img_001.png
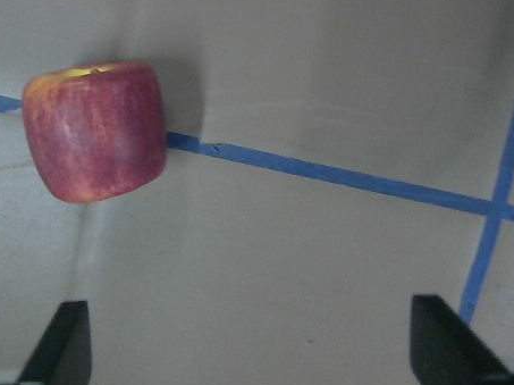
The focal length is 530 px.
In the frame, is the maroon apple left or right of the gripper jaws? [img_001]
left
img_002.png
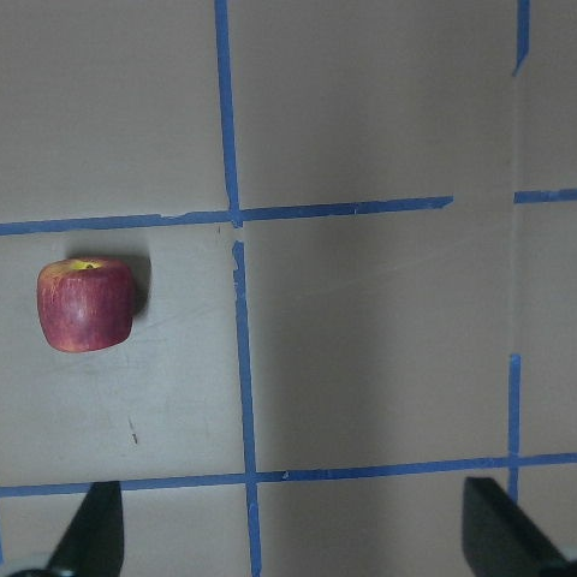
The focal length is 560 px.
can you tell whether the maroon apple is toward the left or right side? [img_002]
left
